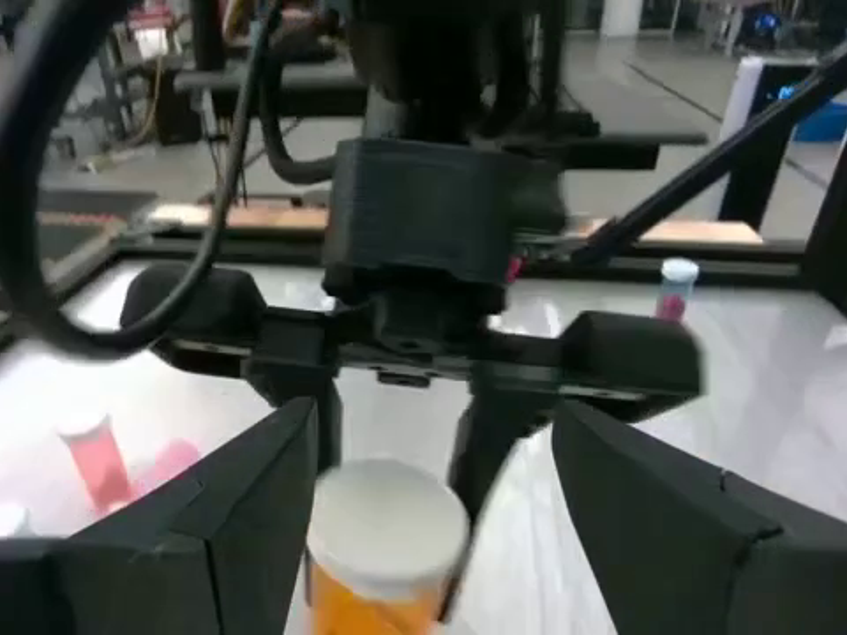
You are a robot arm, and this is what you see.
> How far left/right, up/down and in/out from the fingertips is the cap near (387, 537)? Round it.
Left 0 in, down 2 in, forward 1 in
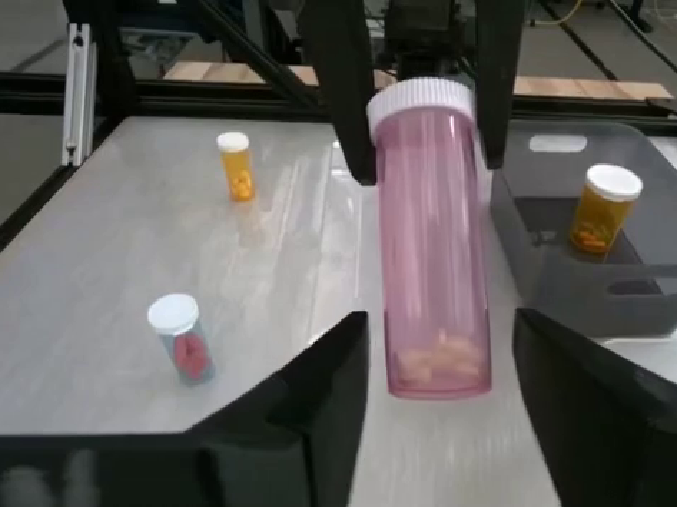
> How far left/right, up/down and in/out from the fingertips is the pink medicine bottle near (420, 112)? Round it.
Left 0 in, up 2 in, forward 0 in
